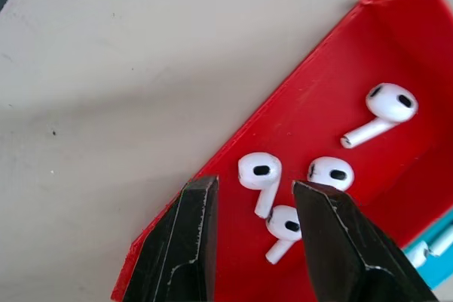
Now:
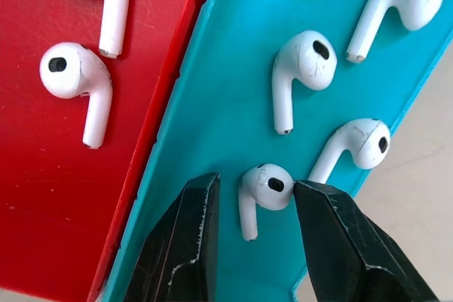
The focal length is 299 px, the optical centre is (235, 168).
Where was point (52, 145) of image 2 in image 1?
[241, 251]
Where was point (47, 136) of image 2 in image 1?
[242, 245]
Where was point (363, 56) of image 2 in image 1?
[438, 255]
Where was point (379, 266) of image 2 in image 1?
on the gripper
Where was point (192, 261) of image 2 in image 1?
on the gripper
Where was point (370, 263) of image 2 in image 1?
on the gripper
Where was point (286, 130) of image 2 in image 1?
hidden
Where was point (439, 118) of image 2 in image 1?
out of view
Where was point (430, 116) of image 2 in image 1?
out of view
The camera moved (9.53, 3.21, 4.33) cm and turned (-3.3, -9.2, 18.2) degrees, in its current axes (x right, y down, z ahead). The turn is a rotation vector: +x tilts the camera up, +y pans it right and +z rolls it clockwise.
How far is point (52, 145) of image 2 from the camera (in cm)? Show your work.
In image 1: (241, 251)
Lens distortion: small
Without the rotation = (241, 251) rotated by (3.3, 9.2, -18.2) degrees = (312, 221)
Disparity in x = 312 - 52 = 260 px
Pixels from centre = 312 - 235 = 77 px
Depth = (focal length * move right - pixels from centre * move ahead) / disparity = (299 * 9.53 - 77 * 4.33) / 260 = (2849.47 - 333.41) / 260 = 2516.06 / 260 = 9.7 cm
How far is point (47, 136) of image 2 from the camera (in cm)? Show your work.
In image 1: (242, 245)
Lens distortion: small
Without the rotation = (242, 245) rotated by (3.3, 9.2, -18.2) degrees = (311, 215)
Disparity in x = 311 - 47 = 264 px
Pixels from centre = 311 - 235 = 76 px
Depth = (focal length * move right - pixels from centre * move ahead) / disparity = (299 * 9.53 - 76 * 4.33) / 264 = (2849.47 - 329.08) / 264 = 2520.39 / 264 = 9.5 cm
